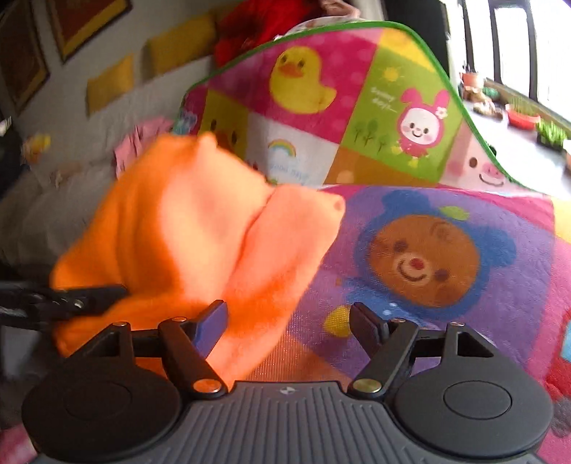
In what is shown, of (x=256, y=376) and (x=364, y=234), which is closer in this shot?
(x=256, y=376)

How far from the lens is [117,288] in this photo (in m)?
0.14

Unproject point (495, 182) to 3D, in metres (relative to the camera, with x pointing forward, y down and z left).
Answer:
(0.358, -0.090, -0.360)

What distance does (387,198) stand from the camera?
23.0cm

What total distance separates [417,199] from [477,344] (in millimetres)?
173

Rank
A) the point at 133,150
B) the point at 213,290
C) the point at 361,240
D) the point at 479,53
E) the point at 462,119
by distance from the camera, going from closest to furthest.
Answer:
the point at 213,290 → the point at 361,240 → the point at 462,119 → the point at 133,150 → the point at 479,53

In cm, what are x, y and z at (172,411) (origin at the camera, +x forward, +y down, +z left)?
(4.4, 3.7, 2.4)

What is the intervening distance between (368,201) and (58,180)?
5.514 feet

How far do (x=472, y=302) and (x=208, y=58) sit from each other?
122.1 cm

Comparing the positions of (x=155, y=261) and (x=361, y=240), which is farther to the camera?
(x=361, y=240)

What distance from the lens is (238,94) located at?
50.0 centimetres

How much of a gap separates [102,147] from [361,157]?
1436 millimetres

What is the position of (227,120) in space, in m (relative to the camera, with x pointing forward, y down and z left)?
(0.555, -0.247, 0.127)

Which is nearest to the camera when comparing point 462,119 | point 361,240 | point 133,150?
point 361,240

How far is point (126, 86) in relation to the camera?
1.15m

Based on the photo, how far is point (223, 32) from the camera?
87.8 cm

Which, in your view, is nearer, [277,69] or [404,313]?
[404,313]

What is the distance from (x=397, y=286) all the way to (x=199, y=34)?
1.33 meters

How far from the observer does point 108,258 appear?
15.2 cm

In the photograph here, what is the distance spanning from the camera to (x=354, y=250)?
201 mm

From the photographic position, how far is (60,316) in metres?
0.11

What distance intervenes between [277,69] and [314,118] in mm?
112

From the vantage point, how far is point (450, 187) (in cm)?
38.3
